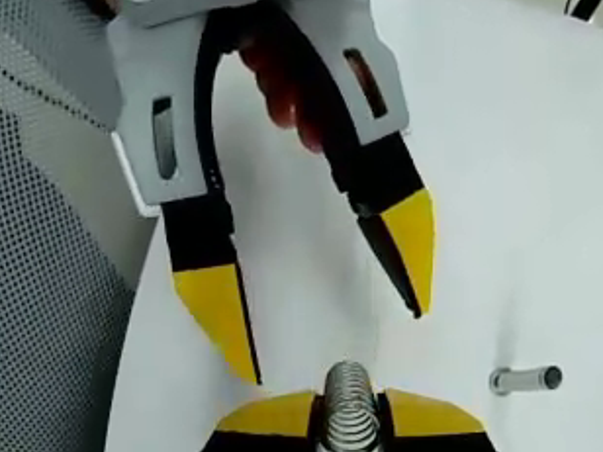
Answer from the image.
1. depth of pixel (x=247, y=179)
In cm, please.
Approximately 26.5 cm.
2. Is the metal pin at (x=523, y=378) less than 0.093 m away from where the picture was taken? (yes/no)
No.
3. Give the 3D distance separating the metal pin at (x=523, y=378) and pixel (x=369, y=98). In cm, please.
approx 15.0 cm
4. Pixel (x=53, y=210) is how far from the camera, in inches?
8.3 in.
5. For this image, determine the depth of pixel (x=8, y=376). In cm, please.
The camera is 17.8 cm from pixel (x=8, y=376).
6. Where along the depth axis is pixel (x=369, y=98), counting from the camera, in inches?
It's about 5.6 in away.
